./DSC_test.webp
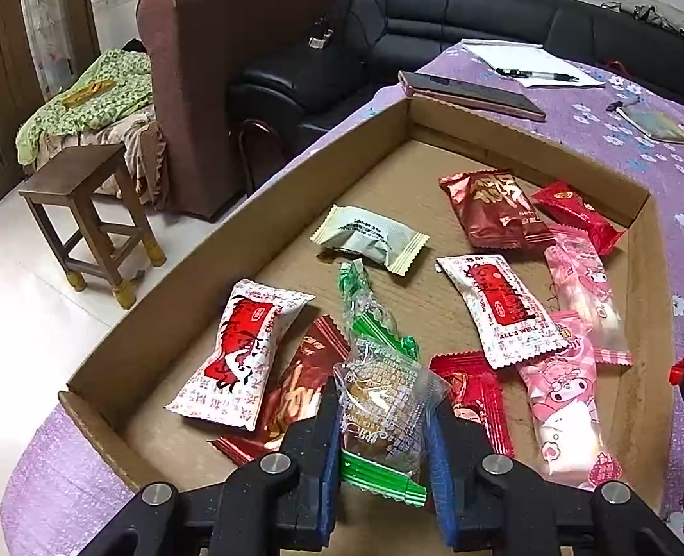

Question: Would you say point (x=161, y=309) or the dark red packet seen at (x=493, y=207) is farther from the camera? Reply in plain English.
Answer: When point (x=161, y=309) and the dark red packet seen at (x=493, y=207) are compared by camera distance, the farther is the dark red packet seen at (x=493, y=207).

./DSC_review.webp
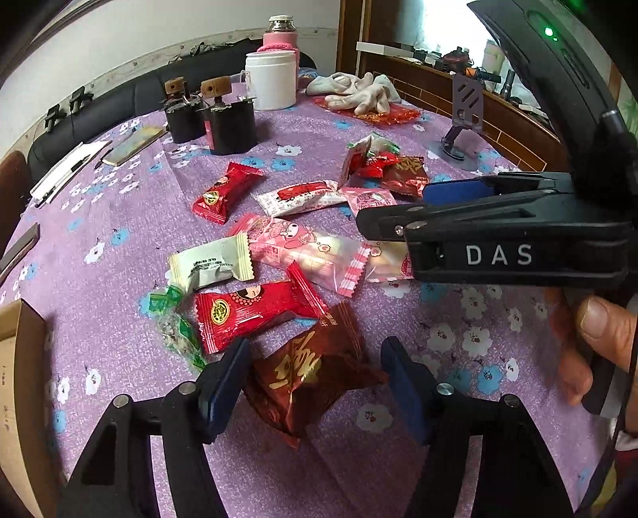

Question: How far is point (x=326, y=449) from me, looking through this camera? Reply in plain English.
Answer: Relative to the camera, point (x=326, y=449) sits at a depth of 3.8 inches.

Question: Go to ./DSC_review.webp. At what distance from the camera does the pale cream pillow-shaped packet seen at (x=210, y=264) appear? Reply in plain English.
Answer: The camera sees the pale cream pillow-shaped packet seen at (x=210, y=264) at a depth of 5.4 inches.

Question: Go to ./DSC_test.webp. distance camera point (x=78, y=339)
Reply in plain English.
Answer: Looking through the camera, point (x=78, y=339) is about 44.4 inches away.

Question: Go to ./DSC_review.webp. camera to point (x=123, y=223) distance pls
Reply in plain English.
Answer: Measured from the camera, point (x=123, y=223) is 7.0 inches away.

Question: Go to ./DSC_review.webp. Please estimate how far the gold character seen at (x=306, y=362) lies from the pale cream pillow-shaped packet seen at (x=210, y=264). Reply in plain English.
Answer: In the real scene, the gold character seen at (x=306, y=362) and the pale cream pillow-shaped packet seen at (x=210, y=264) are separated by 3.3 inches, point to point.

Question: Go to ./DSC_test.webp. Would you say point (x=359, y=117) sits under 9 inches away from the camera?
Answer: nope

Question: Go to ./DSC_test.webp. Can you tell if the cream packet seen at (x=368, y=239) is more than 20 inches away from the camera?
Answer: nope

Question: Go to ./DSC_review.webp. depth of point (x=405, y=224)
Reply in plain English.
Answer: Measured from the camera, point (x=405, y=224) is 4.2 inches away.

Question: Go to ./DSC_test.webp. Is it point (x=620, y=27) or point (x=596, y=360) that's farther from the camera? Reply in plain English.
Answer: Checking point (x=620, y=27) against point (x=596, y=360), the farther from the camera turns out to be point (x=620, y=27).

